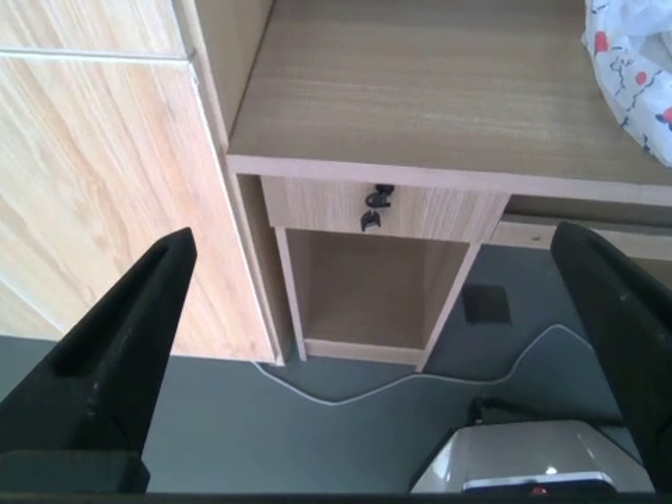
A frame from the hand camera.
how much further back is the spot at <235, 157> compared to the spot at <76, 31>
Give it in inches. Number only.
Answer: 4.2
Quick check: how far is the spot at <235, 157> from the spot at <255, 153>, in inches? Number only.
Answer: 0.9
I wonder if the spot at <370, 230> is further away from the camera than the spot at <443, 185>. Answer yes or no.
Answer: Yes
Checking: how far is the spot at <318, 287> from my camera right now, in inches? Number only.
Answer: 41.6
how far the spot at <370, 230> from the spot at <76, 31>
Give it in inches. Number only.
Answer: 14.9
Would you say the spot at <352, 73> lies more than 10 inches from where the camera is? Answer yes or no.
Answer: Yes
